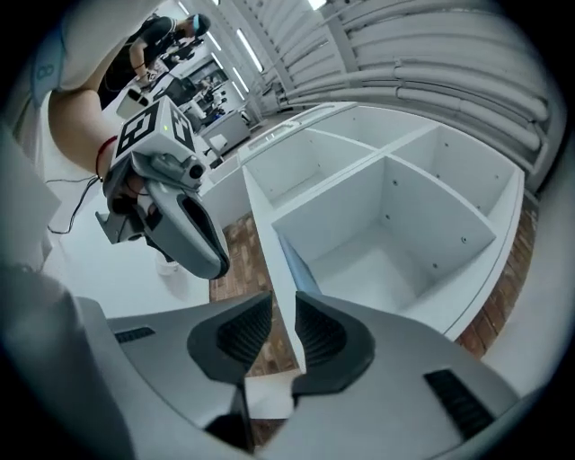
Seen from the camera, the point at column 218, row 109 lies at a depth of 2.62m.
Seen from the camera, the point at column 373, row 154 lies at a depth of 0.25m.
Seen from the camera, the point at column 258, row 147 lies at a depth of 0.55m.
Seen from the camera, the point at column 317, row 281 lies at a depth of 0.39m.
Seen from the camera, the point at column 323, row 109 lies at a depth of 0.63m.
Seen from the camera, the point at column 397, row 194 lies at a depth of 0.27m.
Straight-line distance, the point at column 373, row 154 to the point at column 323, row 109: 0.64m.
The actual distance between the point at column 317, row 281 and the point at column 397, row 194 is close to 0.32m.
